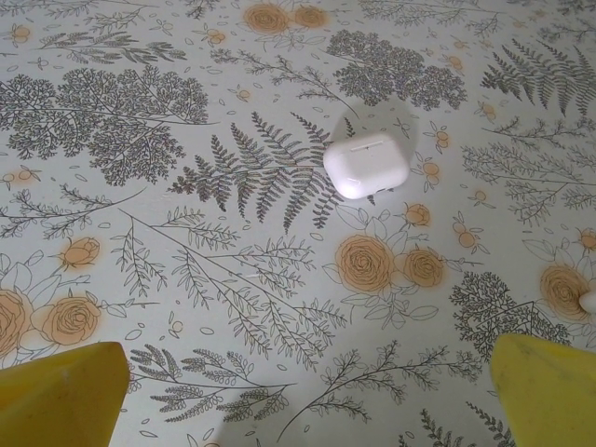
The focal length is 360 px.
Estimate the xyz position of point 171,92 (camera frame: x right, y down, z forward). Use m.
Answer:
(-0.098, -0.100, 0.275)

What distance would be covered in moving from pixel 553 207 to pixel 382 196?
14.3cm

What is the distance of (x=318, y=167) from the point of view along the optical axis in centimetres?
26.6

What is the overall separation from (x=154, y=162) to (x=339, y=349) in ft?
0.57

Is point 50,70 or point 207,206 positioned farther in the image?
point 50,70

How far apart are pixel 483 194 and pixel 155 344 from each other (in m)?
0.25

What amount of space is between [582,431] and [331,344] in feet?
0.50

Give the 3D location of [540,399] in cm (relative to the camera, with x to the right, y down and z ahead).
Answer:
(5.3, 3.9, 8.0)

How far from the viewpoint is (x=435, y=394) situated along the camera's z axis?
212 mm

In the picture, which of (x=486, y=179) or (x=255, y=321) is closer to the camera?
(x=255, y=321)

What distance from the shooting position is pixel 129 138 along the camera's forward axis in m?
0.25

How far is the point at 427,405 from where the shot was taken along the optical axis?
0.685 feet

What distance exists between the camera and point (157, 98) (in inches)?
10.65

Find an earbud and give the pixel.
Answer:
(589, 300)

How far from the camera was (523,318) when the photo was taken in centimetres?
24.1

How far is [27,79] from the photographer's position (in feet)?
0.85

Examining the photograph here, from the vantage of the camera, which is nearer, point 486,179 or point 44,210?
point 44,210

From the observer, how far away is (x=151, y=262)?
0.718ft

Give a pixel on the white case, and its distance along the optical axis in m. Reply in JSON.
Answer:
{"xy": [366, 164], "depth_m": 0.248}
